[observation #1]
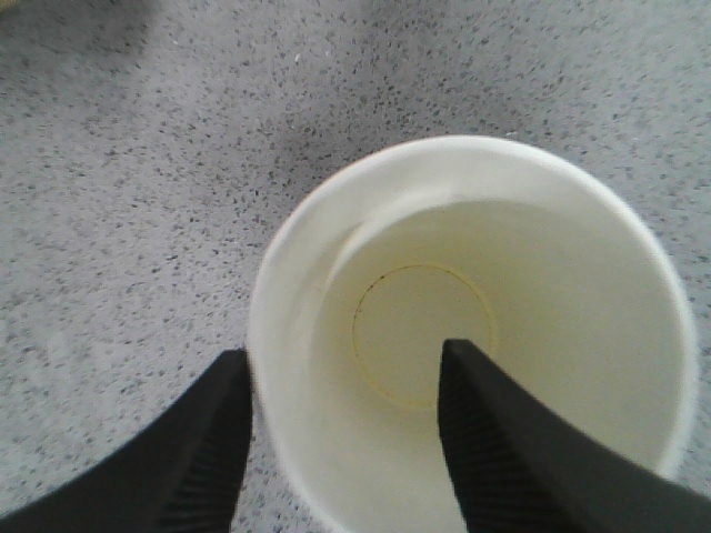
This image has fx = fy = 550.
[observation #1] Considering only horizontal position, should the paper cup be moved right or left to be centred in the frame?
left
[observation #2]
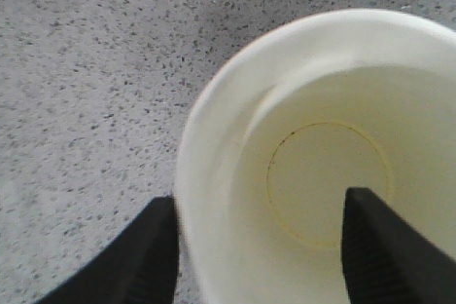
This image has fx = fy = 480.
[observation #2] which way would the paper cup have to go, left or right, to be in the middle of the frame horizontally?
left
